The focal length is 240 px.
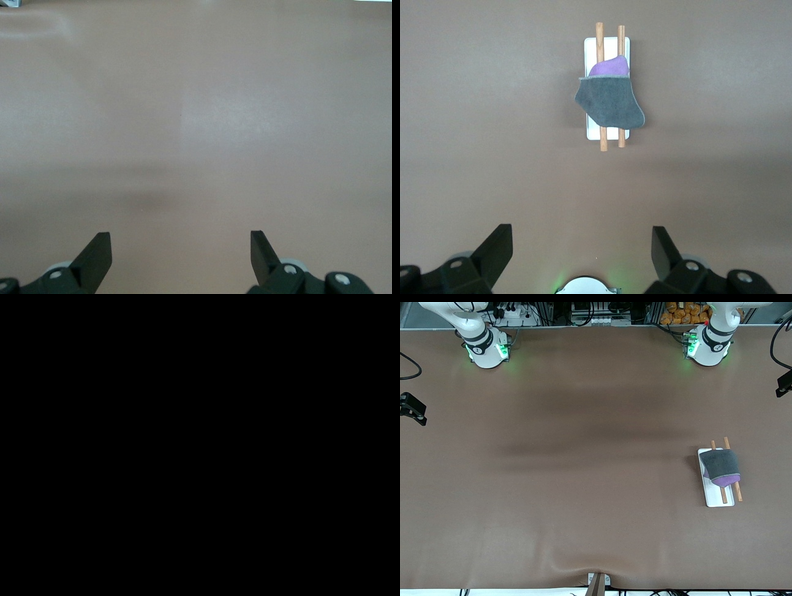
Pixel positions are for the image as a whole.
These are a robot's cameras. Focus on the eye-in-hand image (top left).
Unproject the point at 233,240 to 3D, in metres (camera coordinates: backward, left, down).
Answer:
(-0.623, -0.095, 0.245)

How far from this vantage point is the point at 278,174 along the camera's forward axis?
0.620 metres

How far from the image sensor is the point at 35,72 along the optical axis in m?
0.596

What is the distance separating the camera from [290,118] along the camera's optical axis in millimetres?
615

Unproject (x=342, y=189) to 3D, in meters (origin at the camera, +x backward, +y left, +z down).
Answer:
(-0.625, -0.386, 0.111)

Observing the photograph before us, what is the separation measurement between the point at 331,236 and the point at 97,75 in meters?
0.747

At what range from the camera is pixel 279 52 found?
608 millimetres

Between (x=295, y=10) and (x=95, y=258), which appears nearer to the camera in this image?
(x=95, y=258)

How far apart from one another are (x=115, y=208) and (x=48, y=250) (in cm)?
20.9

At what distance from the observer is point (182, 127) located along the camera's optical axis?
0.610m

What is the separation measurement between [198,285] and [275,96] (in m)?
0.535

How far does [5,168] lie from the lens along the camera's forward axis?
0.601m

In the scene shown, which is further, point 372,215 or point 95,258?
point 372,215

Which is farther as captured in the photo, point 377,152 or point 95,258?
point 377,152

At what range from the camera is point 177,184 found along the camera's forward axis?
0.615 metres

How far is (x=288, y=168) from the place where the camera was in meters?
0.620

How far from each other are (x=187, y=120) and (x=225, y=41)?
22.5 centimetres
